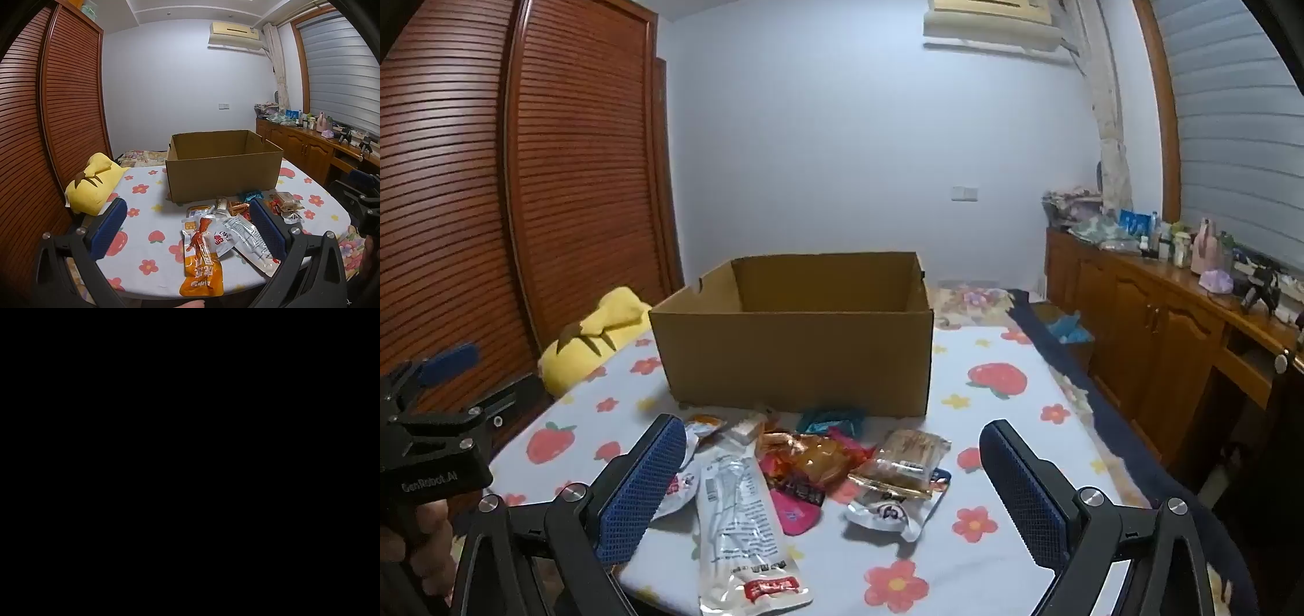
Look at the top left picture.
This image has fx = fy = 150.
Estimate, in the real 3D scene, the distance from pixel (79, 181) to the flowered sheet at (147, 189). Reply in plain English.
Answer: Close to 37.0 centimetres.
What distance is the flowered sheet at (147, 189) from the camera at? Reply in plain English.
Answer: 43.1 centimetres or so.
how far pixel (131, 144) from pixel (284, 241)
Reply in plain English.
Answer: About 240.6 centimetres, straight-line.
